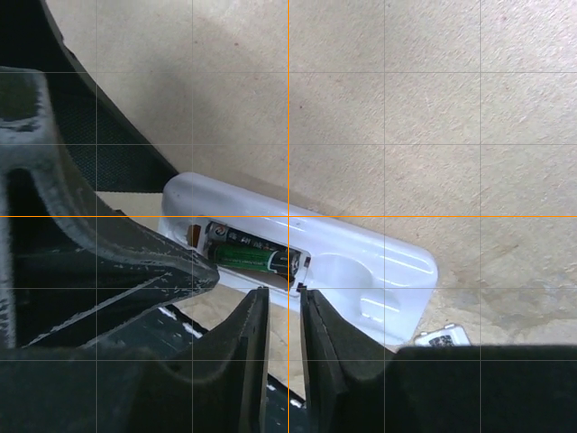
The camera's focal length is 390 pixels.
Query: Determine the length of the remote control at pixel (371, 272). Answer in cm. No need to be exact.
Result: 13 centimeters
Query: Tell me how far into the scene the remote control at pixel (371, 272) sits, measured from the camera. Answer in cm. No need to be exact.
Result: 17 centimeters
